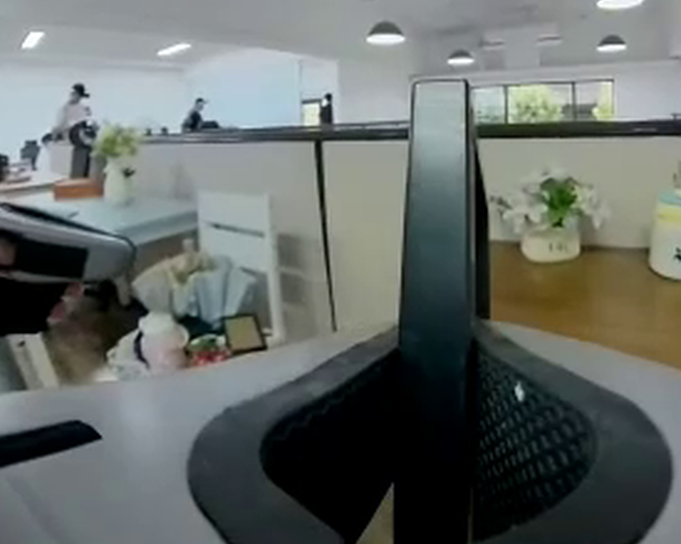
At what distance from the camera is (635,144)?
599 millimetres

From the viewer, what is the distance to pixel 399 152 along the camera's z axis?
0.956 meters

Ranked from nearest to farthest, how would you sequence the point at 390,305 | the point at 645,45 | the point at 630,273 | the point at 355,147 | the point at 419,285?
the point at 419,285
the point at 630,273
the point at 355,147
the point at 390,305
the point at 645,45

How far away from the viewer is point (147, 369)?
1.068 m

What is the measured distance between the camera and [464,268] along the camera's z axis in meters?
0.098

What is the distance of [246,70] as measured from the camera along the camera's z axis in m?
5.373

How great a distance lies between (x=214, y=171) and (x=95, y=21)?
4072mm

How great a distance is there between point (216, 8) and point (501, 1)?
4.253 m

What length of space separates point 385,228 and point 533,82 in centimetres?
559.9

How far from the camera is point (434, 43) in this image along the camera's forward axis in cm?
567.8

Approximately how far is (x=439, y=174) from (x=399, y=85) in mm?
6426

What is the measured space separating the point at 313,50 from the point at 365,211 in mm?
4877

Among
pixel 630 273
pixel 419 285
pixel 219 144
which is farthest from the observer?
pixel 219 144

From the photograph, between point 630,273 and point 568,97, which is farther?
point 568,97

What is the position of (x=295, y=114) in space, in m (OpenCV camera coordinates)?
(-0.777, -2.386, 5.566)

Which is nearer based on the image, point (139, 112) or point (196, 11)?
point (196, 11)

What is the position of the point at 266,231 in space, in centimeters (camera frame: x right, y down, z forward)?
(-22.0, -11.4, 113.8)

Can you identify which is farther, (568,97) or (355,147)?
(568,97)

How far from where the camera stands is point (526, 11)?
4.370m

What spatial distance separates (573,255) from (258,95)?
18.938ft

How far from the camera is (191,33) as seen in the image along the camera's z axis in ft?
14.026

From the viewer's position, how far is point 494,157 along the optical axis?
805 millimetres

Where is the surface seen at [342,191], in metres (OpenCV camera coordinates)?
(0.003, -0.238, 1.124)
